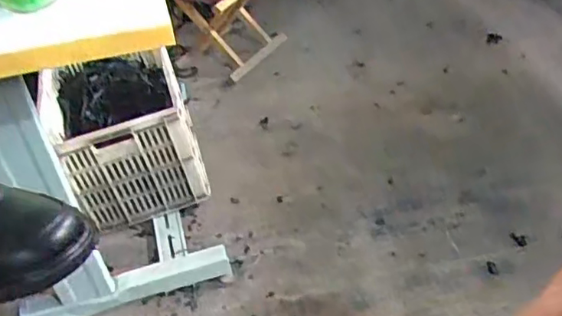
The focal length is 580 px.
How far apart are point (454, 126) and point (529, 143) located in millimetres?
209

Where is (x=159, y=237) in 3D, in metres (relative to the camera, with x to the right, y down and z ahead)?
(-0.310, 0.202, 1.478)

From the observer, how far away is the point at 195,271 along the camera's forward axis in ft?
4.382

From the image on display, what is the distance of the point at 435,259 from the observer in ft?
4.384

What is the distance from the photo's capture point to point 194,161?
1499mm

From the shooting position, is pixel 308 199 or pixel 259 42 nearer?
pixel 308 199

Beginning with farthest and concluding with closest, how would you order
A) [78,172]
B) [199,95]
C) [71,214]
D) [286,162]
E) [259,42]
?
[259,42] > [199,95] > [286,162] > [78,172] > [71,214]

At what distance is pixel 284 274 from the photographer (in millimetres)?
1353

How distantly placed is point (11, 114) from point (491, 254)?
104.1 cm

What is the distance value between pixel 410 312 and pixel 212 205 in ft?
1.934

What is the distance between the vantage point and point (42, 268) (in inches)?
14.99

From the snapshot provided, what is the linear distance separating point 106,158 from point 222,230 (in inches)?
13.26

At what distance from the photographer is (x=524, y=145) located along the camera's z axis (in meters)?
1.618

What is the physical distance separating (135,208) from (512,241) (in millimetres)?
939

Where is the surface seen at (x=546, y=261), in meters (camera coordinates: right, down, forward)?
(0.586, 0.227, 1.279)

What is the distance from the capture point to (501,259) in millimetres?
1307

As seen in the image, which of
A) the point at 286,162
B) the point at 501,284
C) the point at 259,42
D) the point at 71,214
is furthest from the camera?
the point at 259,42

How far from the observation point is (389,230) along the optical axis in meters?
1.417

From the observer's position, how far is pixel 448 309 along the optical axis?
1231 millimetres

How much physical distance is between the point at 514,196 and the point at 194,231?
81.2 centimetres

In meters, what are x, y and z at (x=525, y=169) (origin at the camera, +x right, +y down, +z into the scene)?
(0.641, 0.029, 1.517)

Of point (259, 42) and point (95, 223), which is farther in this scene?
point (259, 42)
